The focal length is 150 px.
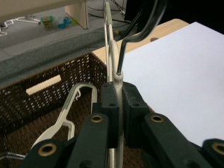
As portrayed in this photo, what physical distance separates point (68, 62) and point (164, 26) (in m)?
0.550

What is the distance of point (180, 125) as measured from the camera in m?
0.377

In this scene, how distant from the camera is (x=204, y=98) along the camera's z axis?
0.437 m

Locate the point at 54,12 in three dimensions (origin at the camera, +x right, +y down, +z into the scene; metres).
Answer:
(-0.788, -0.990, 2.051)

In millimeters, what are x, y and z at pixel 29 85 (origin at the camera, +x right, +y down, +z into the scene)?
(-170, 2, 306)

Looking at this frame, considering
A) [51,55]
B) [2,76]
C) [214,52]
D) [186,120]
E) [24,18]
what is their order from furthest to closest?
[24,18] → [51,55] → [2,76] → [214,52] → [186,120]

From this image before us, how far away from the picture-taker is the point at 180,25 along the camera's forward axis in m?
0.727

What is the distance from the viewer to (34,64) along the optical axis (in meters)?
1.405

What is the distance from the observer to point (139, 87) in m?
0.450

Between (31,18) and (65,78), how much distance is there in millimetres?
2038

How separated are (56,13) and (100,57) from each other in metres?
1.870

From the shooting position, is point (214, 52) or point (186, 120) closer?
point (186, 120)

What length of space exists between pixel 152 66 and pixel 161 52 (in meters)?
0.094

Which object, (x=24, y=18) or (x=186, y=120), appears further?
(x=24, y=18)

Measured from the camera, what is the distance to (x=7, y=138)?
322 mm

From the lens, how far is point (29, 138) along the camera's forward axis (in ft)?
1.075

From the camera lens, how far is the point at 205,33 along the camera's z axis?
66.1 centimetres
